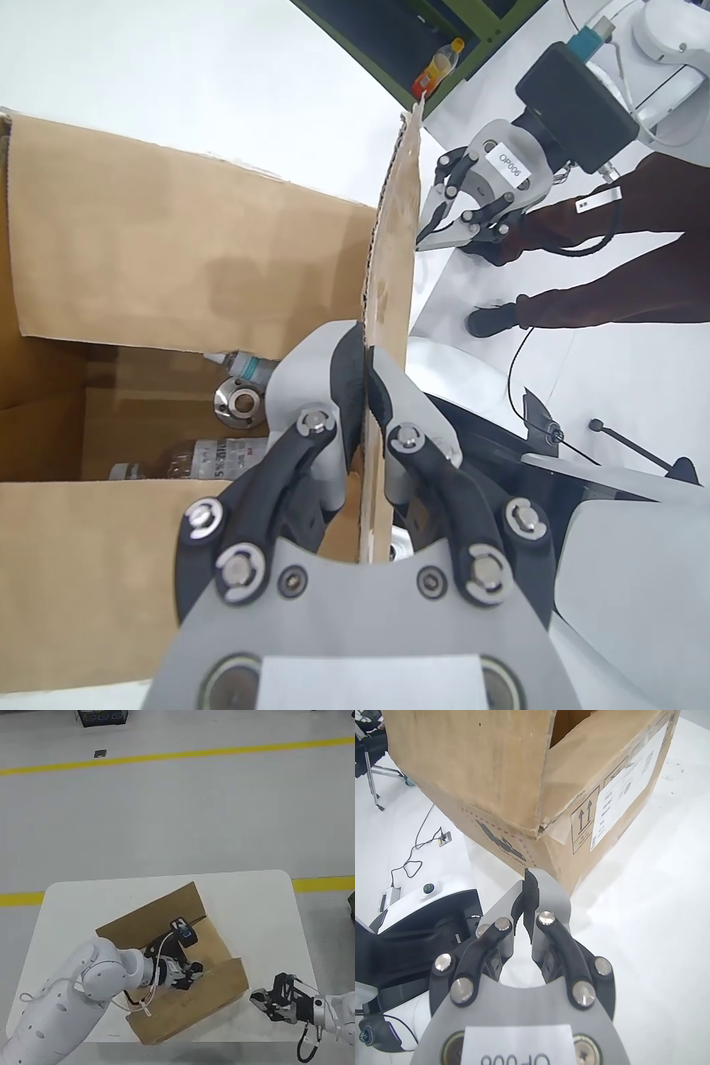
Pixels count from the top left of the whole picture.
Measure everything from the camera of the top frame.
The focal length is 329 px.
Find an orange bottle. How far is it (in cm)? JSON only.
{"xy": [440, 67], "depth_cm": 89.4}
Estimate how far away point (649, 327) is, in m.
1.703
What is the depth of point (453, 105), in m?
1.113
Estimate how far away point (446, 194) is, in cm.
25.8
